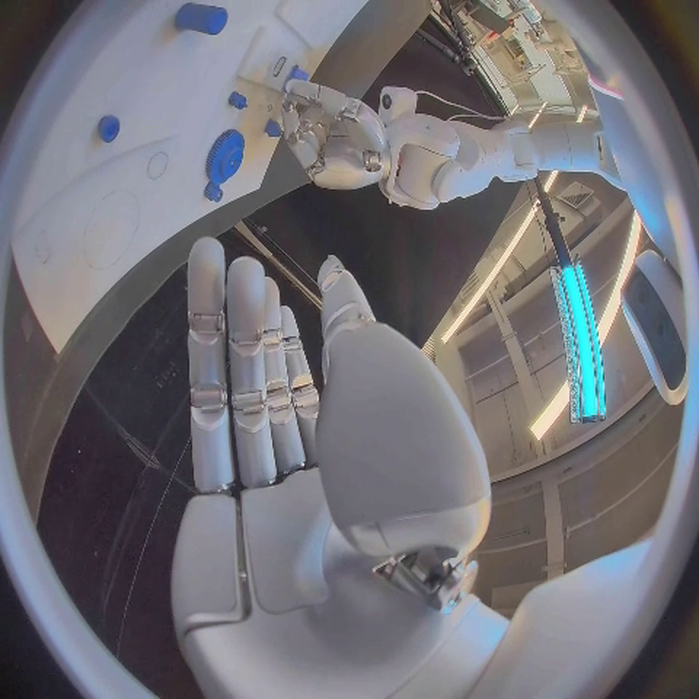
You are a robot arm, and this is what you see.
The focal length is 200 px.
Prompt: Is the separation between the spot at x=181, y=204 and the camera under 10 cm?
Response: no

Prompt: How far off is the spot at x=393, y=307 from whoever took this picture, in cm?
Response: About 134.2 cm.

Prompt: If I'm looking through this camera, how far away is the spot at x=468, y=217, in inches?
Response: About 41.4 in.

